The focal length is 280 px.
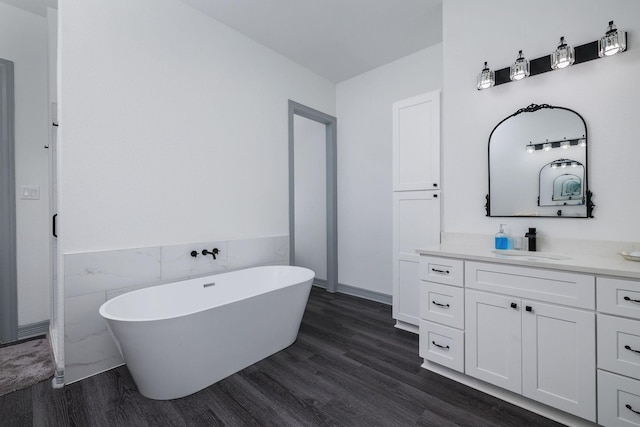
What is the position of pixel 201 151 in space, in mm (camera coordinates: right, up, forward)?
(-1031, 539, 2395)

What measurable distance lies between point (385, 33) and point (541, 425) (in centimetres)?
316

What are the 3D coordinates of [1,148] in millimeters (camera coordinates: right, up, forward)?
(-2608, 532, 2254)

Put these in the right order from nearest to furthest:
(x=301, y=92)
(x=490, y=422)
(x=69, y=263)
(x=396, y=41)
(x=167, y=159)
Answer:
(x=490, y=422) → (x=69, y=263) → (x=167, y=159) → (x=396, y=41) → (x=301, y=92)

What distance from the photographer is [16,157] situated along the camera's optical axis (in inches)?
91.7

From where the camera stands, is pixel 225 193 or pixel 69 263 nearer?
pixel 69 263

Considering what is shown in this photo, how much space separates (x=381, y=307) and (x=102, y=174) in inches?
114

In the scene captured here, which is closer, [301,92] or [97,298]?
[97,298]

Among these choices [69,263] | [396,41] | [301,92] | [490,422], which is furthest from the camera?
[301,92]

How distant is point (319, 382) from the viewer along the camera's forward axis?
1.81 meters

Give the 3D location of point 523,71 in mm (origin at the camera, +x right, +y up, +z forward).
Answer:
(1399, 976, 1893)

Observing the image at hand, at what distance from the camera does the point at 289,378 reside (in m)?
1.85

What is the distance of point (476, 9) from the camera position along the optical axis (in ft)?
7.02

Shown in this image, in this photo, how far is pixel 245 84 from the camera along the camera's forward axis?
2.74 m

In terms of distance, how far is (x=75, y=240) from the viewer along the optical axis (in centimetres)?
181

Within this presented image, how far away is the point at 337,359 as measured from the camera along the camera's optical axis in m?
2.09

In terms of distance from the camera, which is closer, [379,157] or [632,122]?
[632,122]

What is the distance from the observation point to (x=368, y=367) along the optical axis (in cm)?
198

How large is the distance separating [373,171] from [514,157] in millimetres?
1569

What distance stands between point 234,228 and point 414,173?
1.79 m

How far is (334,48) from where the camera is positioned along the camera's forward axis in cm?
295

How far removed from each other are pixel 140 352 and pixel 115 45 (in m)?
2.06

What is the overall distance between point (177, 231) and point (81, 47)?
138 cm
